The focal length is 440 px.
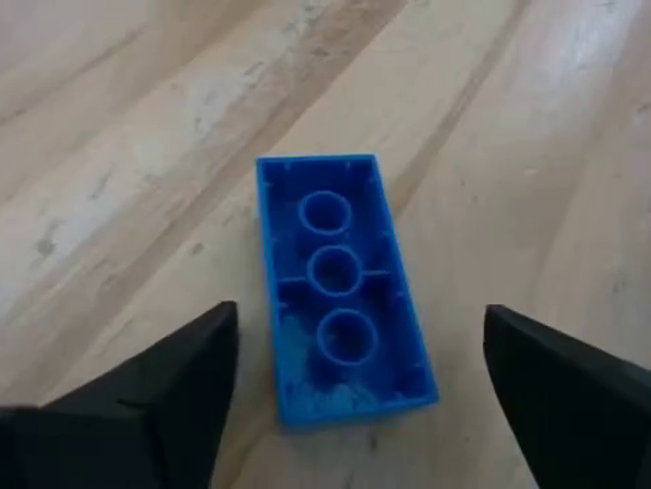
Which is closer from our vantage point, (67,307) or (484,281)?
(67,307)

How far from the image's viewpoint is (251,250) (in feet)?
0.40

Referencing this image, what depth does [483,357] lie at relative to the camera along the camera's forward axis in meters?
0.12

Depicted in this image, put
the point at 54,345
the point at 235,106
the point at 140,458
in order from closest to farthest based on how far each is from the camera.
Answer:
the point at 140,458 < the point at 54,345 < the point at 235,106

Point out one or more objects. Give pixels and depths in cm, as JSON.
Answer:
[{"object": "blue brick", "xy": [341, 285], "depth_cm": 10.5}]

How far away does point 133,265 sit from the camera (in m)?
0.11

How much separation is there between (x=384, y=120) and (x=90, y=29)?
0.366 feet

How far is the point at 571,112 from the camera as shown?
170 mm

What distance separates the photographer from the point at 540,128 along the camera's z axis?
0.16 metres

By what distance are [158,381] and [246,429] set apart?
39 millimetres

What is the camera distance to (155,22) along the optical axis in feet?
0.54

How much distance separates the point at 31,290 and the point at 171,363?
0.195 ft

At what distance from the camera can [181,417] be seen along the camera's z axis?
0.07 m

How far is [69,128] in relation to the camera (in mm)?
133

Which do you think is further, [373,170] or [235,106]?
[235,106]

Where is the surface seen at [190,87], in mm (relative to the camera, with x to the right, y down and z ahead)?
(-46, -54, 149)

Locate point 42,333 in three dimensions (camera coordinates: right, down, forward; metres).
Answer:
(-0.067, 0.021, 0.103)

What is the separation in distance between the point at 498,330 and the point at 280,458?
0.06 metres
